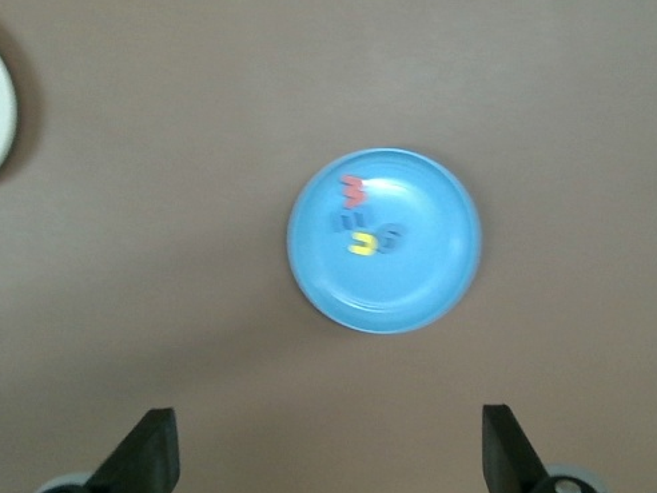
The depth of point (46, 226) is 22.9 inches.
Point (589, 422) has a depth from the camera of 23.2 inches.
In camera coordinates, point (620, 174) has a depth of 21.1 inches.
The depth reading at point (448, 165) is 21.5 inches.
